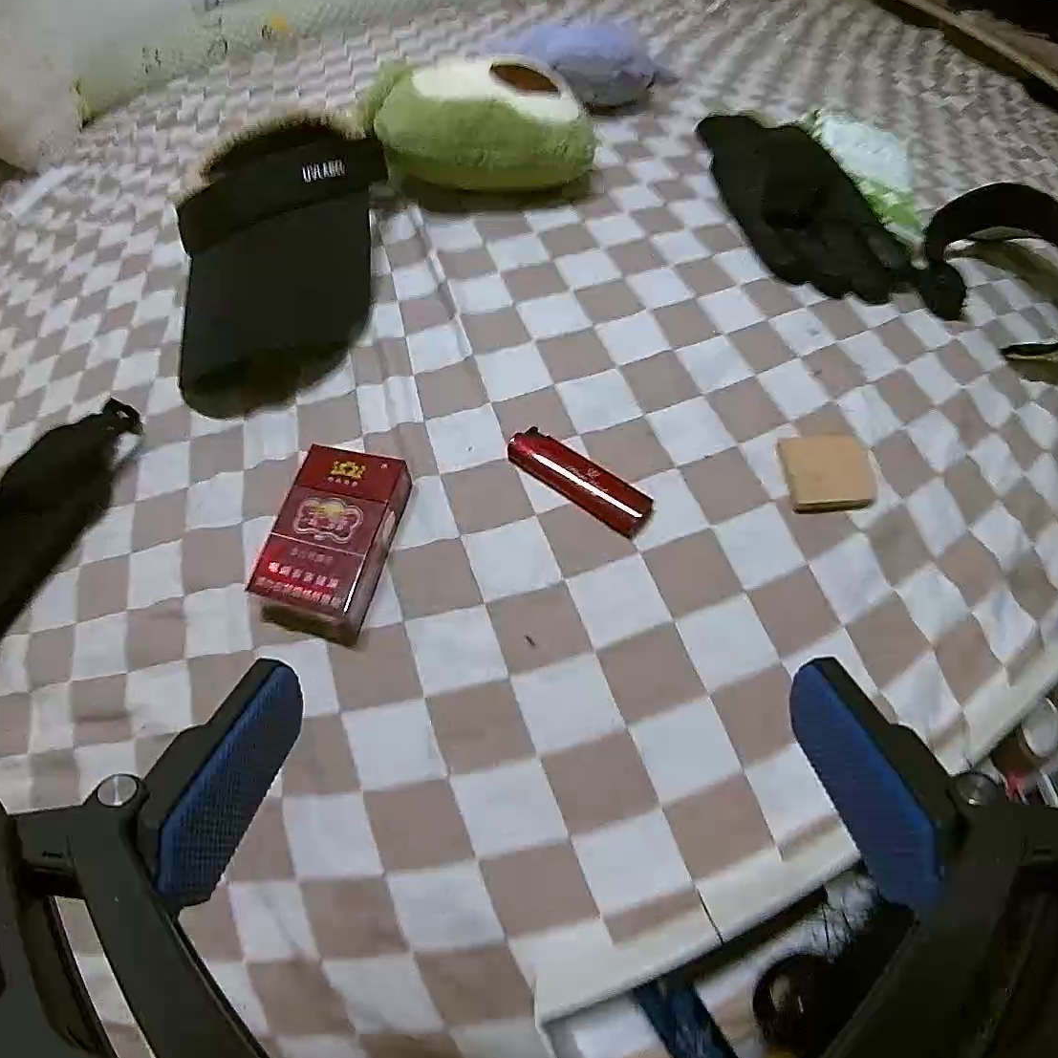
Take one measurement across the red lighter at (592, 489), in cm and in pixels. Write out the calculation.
Real span ≈ 8.3 cm
Edges: (510, 437), (646, 523)
Apparent span = √((646 − 510)² + (523 − 437)²) = 161 px
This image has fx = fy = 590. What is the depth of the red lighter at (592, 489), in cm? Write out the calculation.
Depth = focal length × real span ÷ apparent span = 590 × 8.3 ÷ 161 = 30.4 cm
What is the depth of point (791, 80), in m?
0.599
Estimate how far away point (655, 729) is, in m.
0.232
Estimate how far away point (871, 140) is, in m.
0.418
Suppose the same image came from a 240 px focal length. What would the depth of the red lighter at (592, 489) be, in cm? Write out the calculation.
Depth = focal length × real span ÷ apparent span = 240 × 8.3 ÷ 161 = 12.4 cm
